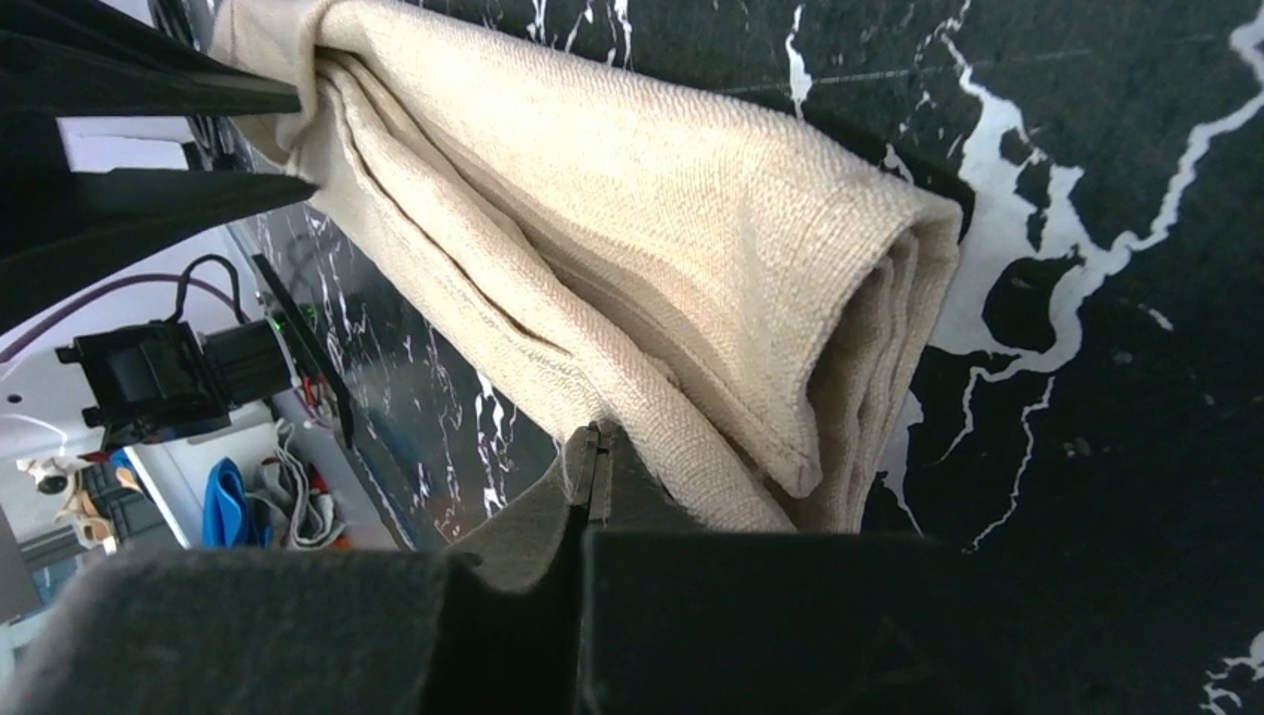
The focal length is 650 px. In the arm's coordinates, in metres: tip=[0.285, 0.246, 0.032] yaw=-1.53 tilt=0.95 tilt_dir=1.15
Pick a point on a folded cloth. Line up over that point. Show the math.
Folded cloth: at (641, 224)
Spot straight below the gripper: (658, 413)
Offset right in the image ≈ 0.006 m (as if seen from straight overhead; perspective puts the point's pixel left of the landing spot)
Offset up in the image ≈ 0.051 m
Image right, in the arm's axes = (cos(yaw), sin(yaw)) = (cos(-1.53), sin(-1.53)) = (0.041, -0.999)
Image up, in the arm's axes = (-sin(yaw), cos(yaw)) = (0.999, 0.041)
Move = offset right × image right + offset up × image up = 0.006 × (0.041, -0.999) + 0.051 × (0.999, 0.041) = (0.051, -0.004) m
New position = tip + move = (0.285, 0.246) + (0.051, -0.004) = (0.336, 0.242) m
Length of the move = √(0.051² + (-0.004)²) = 0.051 m
Lined up to begin with (within 0.02 m)? 0.051 ≥ 0.02, so no
